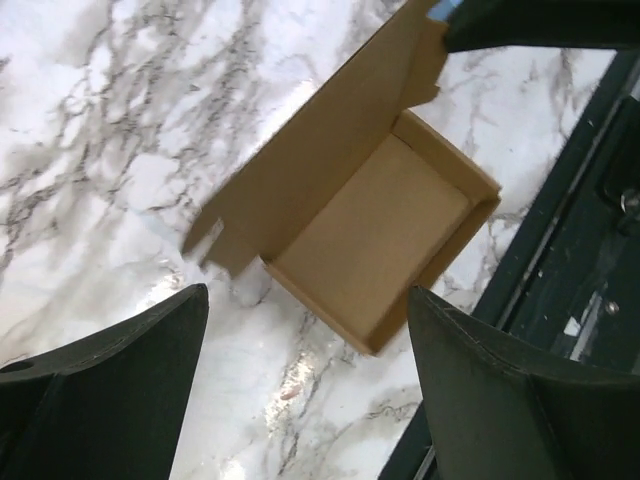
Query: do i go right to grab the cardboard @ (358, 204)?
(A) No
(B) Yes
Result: B
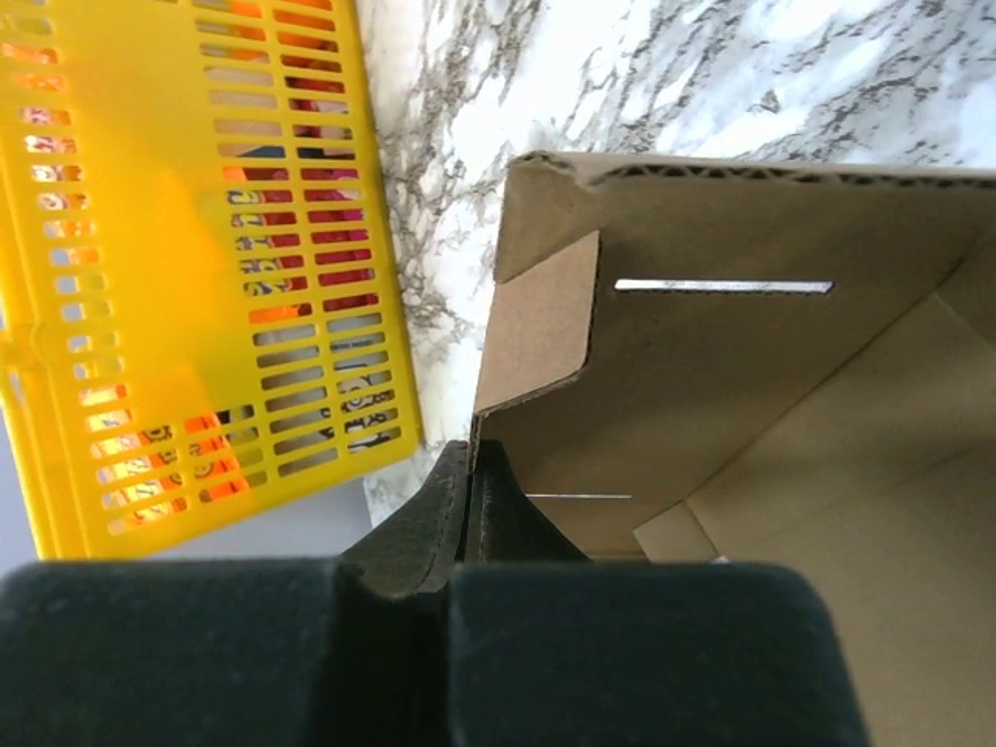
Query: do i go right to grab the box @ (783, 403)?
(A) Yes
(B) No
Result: A
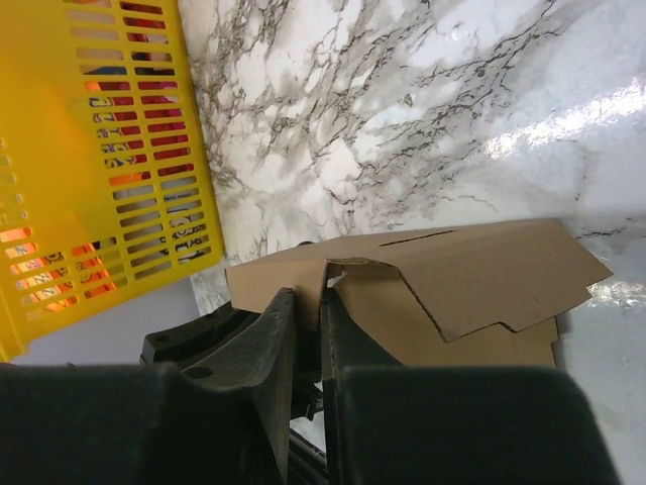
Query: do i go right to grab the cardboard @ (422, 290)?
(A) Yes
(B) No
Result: A
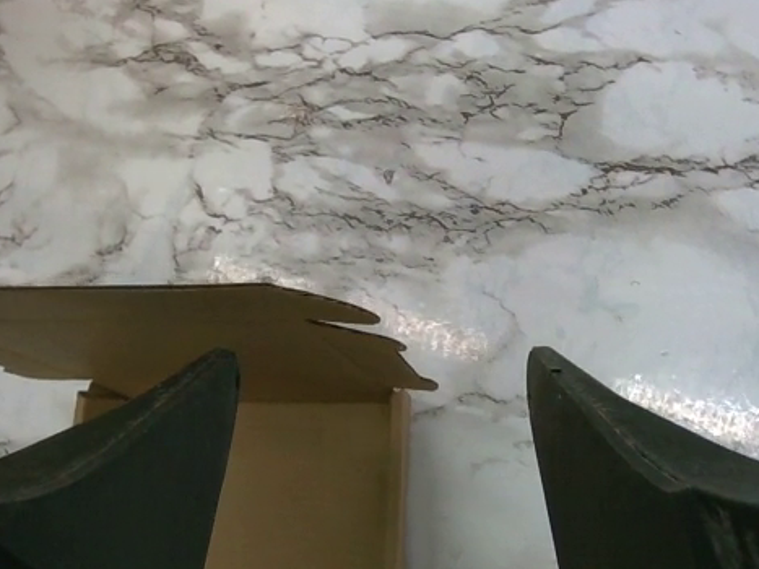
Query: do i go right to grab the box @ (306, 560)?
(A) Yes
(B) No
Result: B
